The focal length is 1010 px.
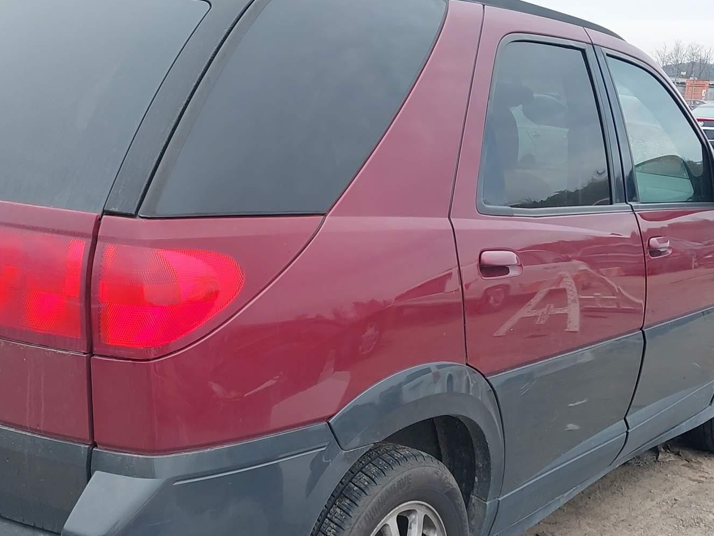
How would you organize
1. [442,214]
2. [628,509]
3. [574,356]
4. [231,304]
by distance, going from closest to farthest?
[231,304] < [442,214] < [574,356] < [628,509]

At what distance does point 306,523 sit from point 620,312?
165 centimetres

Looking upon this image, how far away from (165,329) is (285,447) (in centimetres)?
41

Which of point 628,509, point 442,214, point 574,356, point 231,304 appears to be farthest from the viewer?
point 628,509

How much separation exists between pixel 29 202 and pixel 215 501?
71cm

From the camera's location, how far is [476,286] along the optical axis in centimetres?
270

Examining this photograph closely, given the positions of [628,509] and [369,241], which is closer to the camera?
[369,241]

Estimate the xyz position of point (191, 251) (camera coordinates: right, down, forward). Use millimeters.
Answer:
(-324, -33, 1977)

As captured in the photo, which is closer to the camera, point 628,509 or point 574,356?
point 574,356

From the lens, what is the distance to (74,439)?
1.96 m

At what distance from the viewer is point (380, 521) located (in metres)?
2.44

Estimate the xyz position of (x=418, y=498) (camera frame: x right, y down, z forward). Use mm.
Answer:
(157, 592, 2583)

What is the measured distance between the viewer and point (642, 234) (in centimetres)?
361

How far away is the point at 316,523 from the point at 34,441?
2.25 feet

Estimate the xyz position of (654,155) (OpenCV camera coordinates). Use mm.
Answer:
(1088, -407, 3892)

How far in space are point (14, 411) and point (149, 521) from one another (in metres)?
0.37

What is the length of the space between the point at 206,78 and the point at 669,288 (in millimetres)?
2260

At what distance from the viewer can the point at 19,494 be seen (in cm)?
203

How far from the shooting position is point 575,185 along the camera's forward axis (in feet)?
10.9

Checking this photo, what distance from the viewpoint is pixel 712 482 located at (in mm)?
4681

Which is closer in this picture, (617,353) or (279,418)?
(279,418)

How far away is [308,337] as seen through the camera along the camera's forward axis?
7.14 ft

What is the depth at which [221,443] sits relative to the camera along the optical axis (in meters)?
2.02
